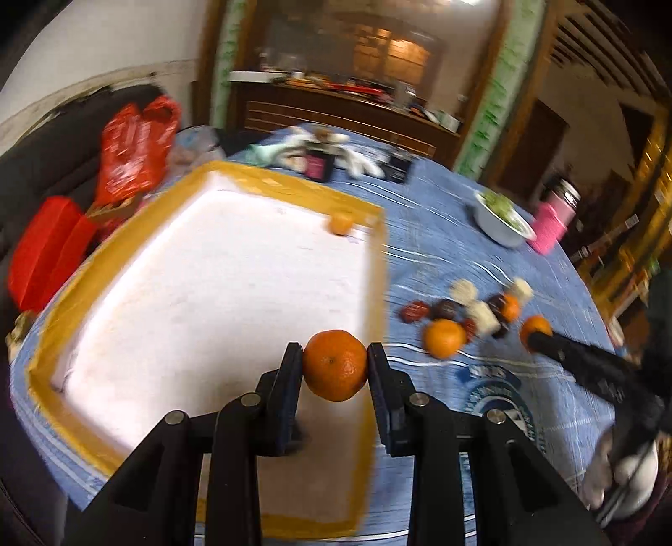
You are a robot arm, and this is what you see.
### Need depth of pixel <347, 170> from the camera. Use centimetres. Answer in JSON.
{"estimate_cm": 42}

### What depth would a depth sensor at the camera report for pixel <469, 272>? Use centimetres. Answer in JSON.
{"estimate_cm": 31}

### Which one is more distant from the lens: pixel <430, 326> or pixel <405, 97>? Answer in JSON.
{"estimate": "pixel <405, 97>"}

